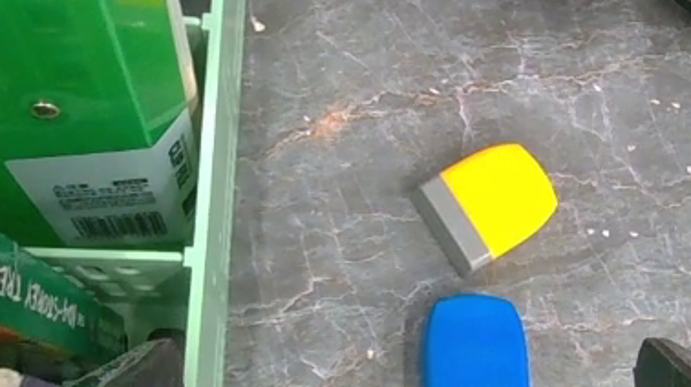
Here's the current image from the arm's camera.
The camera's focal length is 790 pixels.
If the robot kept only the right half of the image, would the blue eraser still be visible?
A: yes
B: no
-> A
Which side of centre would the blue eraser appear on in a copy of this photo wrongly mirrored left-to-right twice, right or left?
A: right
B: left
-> A
